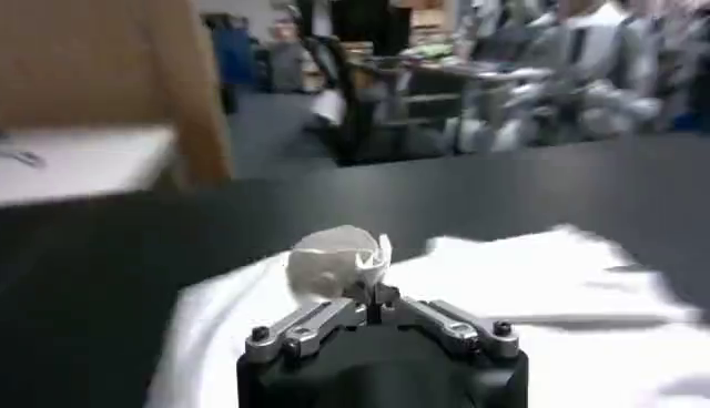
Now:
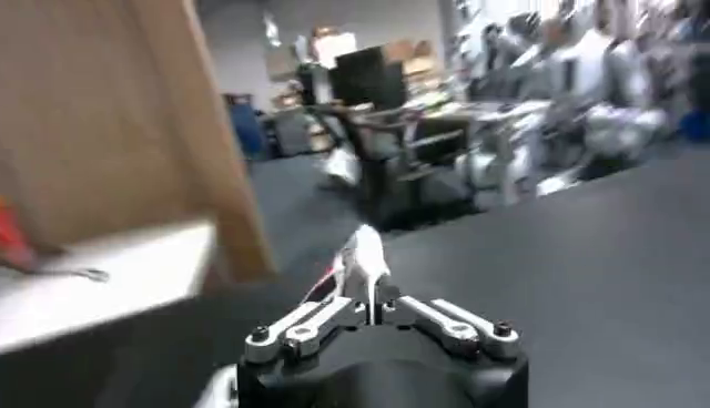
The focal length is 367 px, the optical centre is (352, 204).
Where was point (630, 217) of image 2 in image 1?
[605, 177]
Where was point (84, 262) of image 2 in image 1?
[21, 145]
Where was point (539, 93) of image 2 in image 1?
[542, 61]
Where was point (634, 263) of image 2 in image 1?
[597, 218]
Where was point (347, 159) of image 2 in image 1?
[336, 101]
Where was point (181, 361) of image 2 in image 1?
[94, 250]
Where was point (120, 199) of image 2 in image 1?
[75, 90]
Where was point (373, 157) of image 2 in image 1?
[361, 100]
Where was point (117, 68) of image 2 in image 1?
out of view
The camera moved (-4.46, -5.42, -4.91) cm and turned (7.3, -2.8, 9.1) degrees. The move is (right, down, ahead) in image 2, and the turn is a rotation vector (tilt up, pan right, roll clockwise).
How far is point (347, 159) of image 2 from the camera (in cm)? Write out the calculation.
Match in image 1: (336, 101)
Lens distortion: small
With the camera's turn undone = (336, 101) rotated by (-7.3, 2.8, -9.1) degrees = (342, 152)
Shift in y = 152 − 159 = -7 px, too small to triangulate
Estimated depth ≈ 374.5 cm
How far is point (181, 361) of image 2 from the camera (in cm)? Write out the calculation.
Match in image 1: (94, 250)
Lens distortion: small
With the camera's turn undone = (94, 250) rotated by (-7.3, 2.8, -9.1) degrees = (126, 335)
Shift in x = 126 − 181 = -55 px
Pixels from centre = 126 − 352 = -226 px
Depth = (focal length × move right − pixels from centre × move ahead) / shift = (367 × (-4.46) − (-226) × (-4.91)) / (-55) = (-1636.82 − 1109.66) / (-55) = -2746.48 / (-55) = 49.9 cm
